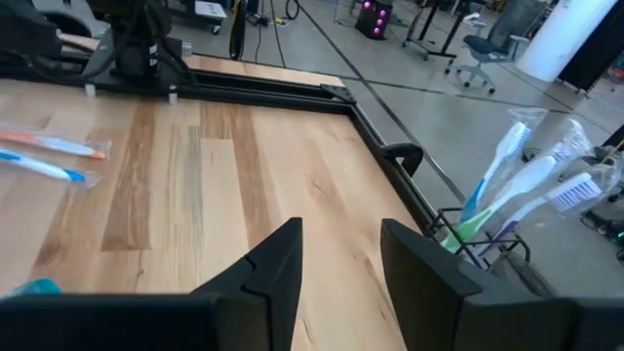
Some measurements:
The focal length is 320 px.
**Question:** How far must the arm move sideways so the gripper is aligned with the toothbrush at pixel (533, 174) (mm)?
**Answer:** Just about 141 mm to the right.

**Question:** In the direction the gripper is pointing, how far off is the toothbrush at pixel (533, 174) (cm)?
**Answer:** 10.6 cm forward.

